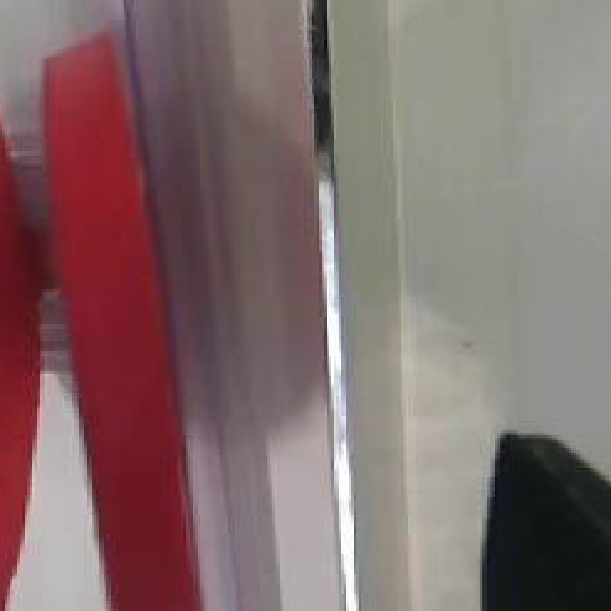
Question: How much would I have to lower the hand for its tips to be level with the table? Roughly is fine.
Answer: 7 centimeters.

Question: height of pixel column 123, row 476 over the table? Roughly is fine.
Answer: 8 centimeters.

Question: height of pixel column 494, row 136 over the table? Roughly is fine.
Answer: 0 centimeters.

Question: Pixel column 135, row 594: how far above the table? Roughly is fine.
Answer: 8 centimeters.

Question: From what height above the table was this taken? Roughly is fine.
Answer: 17 centimeters.

